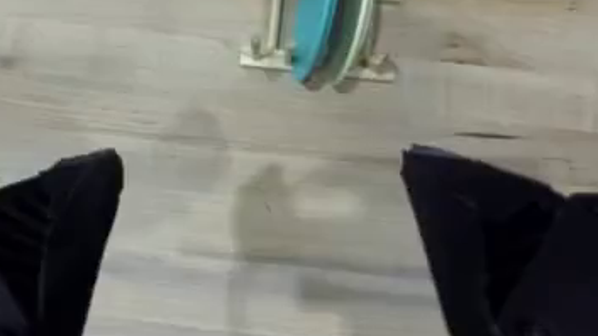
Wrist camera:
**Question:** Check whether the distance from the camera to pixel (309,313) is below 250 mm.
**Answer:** nope

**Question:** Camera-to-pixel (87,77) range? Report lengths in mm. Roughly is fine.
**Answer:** 506

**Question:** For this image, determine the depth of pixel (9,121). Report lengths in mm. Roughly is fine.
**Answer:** 501

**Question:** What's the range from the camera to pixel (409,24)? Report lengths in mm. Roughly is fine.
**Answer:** 520

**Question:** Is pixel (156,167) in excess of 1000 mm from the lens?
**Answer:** nope

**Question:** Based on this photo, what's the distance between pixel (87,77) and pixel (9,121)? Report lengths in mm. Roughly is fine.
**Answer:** 74

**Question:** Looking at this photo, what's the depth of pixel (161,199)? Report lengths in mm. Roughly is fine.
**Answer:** 505

